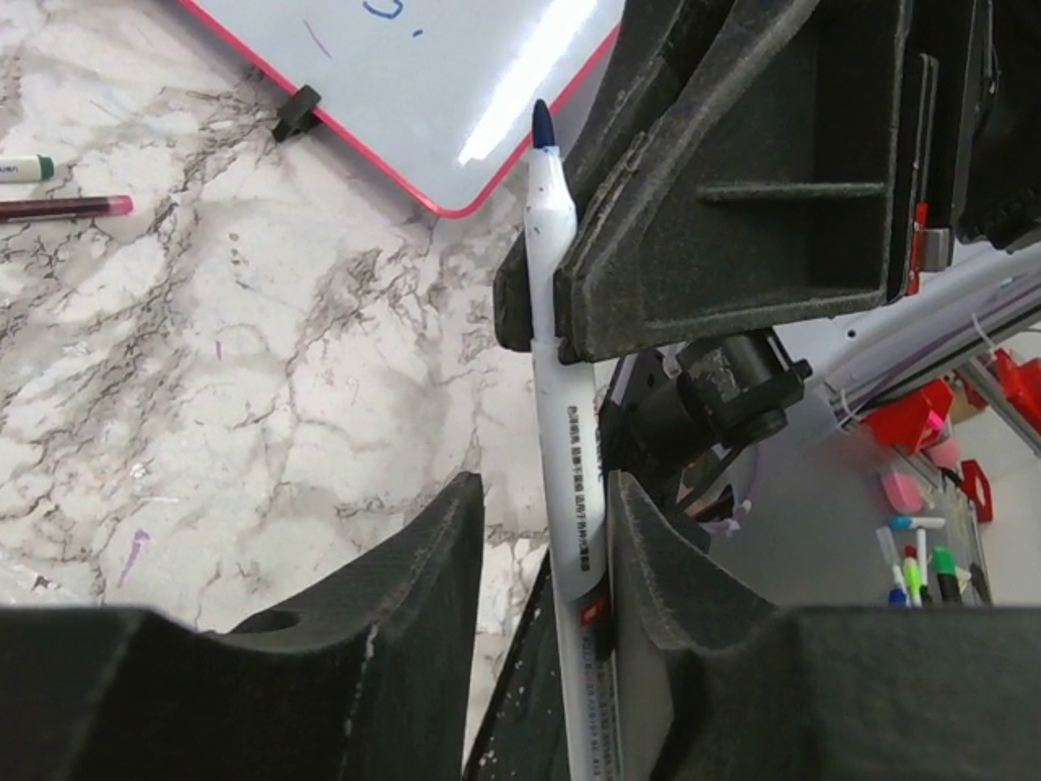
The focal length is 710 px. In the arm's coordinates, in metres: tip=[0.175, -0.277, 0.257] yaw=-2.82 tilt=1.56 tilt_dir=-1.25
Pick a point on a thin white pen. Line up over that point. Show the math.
Thin white pen: pixel (565, 383)
Spot straight below the gripper: (221, 734)
Error right in the image ≈ -0.021 m, ignoring height (the point only appears right of the landing spot because of the viewpoint)
Error up in the image ≈ -0.006 m, ignoring height (the point only appears above the landing spot because of the viewpoint)
Image right, in the arm's axes = (cos(yaw), sin(yaw)) = (cos(-2.82), sin(-2.82)) = (-0.949, -0.316)
Image up, in the arm's axes = (-sin(yaw), cos(yaw)) = (0.316, -0.949)
Move = error right * image right + error up * image up = -0.021 * (-0.949, -0.316) + (-0.006) * (0.316, -0.949) = (0.018, 0.012) m
Goal = tip + move = (0.175, -0.277) + (0.018, 0.012) = (0.193, -0.265) m
Length of the move = sqrt(0.018^2 + 0.012^2) = 0.022 m
Lined up before moving (within 0.02 m)? 0.022 >= 0.02, so no
